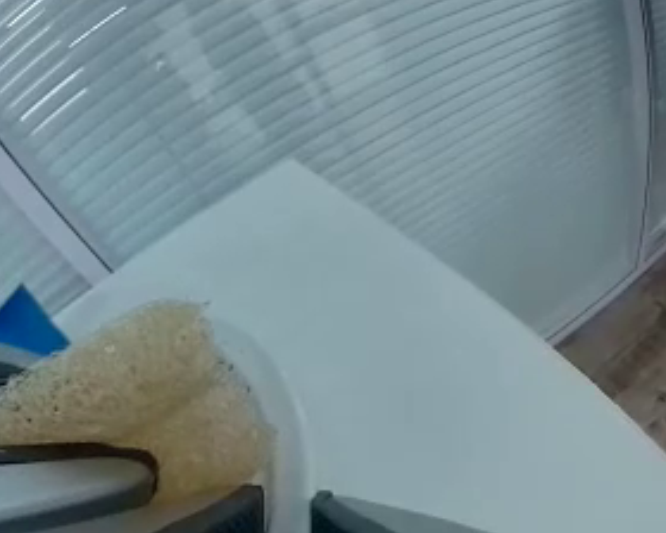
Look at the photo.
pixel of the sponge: <124, 377>
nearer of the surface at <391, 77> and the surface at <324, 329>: surface at <324, 329>
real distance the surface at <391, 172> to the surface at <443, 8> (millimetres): 248
